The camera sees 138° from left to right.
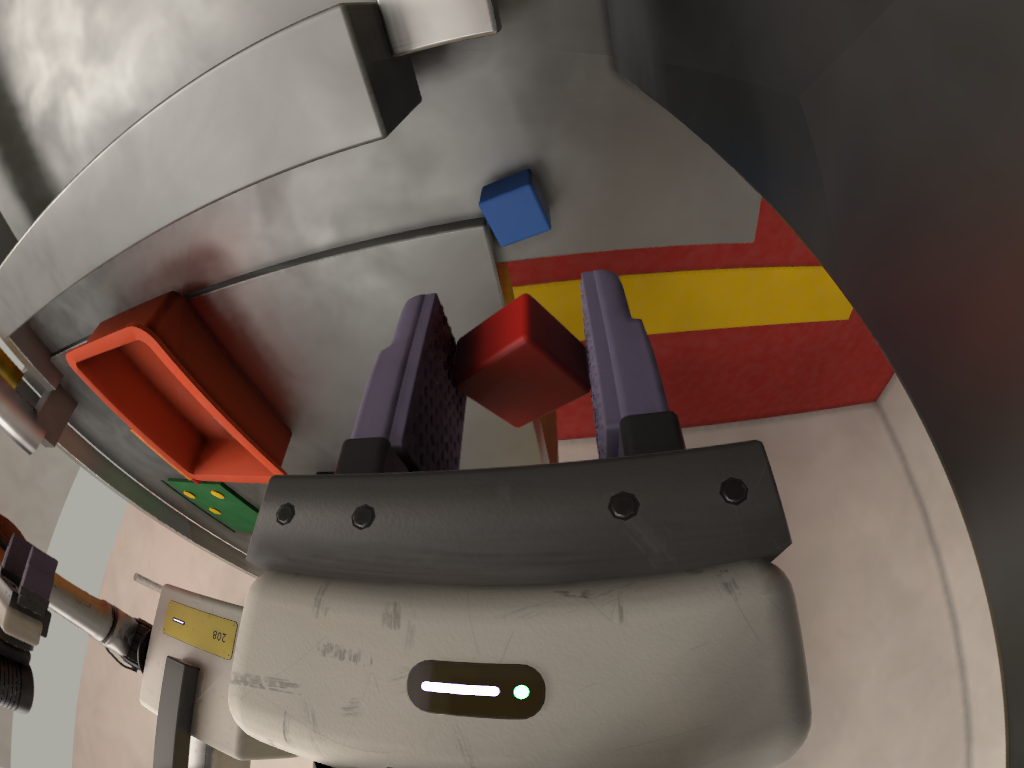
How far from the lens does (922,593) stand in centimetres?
104.7

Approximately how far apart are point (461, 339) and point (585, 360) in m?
0.04

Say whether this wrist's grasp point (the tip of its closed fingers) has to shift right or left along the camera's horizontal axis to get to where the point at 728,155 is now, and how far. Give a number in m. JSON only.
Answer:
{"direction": "right", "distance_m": 0.045}

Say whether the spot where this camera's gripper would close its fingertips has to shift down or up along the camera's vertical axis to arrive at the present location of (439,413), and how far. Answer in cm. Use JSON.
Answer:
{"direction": "down", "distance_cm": 2.4}

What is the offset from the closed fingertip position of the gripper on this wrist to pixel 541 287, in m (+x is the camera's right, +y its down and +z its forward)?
(0.089, -0.281, 1.156)

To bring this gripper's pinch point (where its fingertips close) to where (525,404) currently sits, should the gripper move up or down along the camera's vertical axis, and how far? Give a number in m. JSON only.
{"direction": "down", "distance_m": 0.023}

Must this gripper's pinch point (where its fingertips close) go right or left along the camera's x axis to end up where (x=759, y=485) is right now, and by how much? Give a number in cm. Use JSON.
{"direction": "right", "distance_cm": 3.7}

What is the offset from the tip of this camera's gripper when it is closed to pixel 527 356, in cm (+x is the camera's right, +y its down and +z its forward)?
(0.2, 1.0, -2.0)

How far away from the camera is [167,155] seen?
11.0 centimetres

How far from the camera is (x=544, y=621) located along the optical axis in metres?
0.05

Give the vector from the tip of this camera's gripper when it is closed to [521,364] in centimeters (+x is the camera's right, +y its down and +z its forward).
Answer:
(0.0, 1.2, -1.7)

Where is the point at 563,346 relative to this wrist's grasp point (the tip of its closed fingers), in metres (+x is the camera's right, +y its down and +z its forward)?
(0.013, 0.006, -0.011)

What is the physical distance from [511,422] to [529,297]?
1.58 inches

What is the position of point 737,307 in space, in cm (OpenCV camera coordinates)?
(77.5, -26.3, 130.4)

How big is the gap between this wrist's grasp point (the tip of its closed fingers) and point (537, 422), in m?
0.29

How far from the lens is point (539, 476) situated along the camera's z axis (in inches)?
2.64

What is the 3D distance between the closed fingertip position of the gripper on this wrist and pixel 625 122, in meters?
0.14

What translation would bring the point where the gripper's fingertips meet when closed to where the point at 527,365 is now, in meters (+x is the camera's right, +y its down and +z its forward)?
(0.002, 0.012, -0.017)

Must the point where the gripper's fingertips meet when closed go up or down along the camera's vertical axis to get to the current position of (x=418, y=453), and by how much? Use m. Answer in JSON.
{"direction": "down", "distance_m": 0.032}

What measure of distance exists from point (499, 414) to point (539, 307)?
3.5 centimetres
